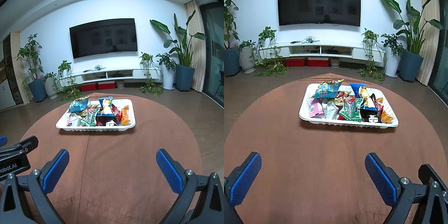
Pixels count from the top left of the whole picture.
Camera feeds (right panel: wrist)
The z-distance from the camera to the brown cloth at [317, 160] is 0.240 meters.
Measured from the camera, the closer of the white ribbed plastic tray at [348, 124] and the light blue crumpled bag at [327, 88] is the white ribbed plastic tray.
Measured from the camera, the spot at pixel [226, 33] is 1.337 meters away.
The distance of the white ribbed plastic tray at [348, 124] from the spot at pixel [317, 217] is about 0.228 meters.
Between the pink flat packet at [316, 108] and the spot at pixel [342, 24], the one closer to the camera is the pink flat packet at [316, 108].
